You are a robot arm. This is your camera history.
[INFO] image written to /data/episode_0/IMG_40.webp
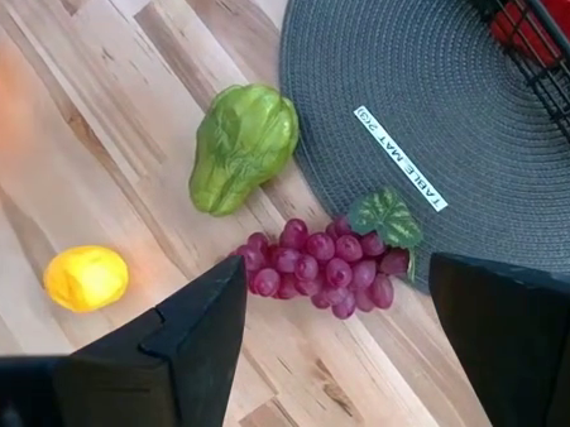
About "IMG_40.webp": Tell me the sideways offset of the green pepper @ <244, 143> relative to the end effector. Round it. The arm's lateral step to align the jaws with the green pepper @ <244, 143> is 0.05 metres to the left.
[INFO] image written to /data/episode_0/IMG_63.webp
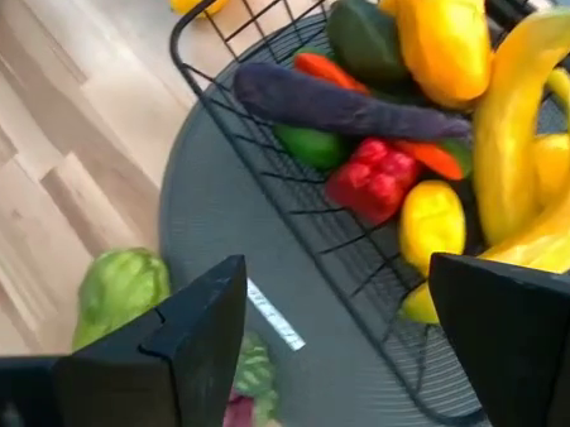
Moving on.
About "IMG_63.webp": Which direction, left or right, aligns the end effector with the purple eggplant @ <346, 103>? To bring the tool in line with the purple eggplant @ <346, 103>, nudge it right.
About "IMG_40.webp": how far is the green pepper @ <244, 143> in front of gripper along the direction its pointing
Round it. Ignoring sideways offset, the green pepper @ <244, 143> is ahead of the fingertips along the tool axis by 0.17 metres.
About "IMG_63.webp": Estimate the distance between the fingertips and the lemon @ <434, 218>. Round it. The straight-line distance between the gripper tips and the lemon @ <434, 218> is 0.20 metres.
